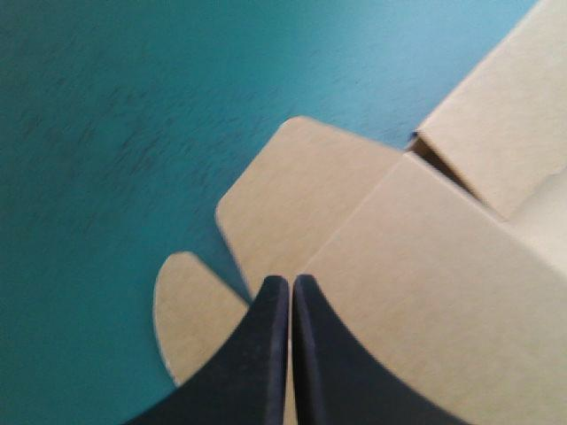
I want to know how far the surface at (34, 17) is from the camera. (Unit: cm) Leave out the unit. 54.7
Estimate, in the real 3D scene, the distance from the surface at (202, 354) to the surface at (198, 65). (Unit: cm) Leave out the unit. 30.6
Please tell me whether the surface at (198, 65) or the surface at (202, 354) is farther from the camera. surface at (198, 65)
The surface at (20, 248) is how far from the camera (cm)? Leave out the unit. 43.8
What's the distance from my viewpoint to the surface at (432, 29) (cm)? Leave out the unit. 47.1
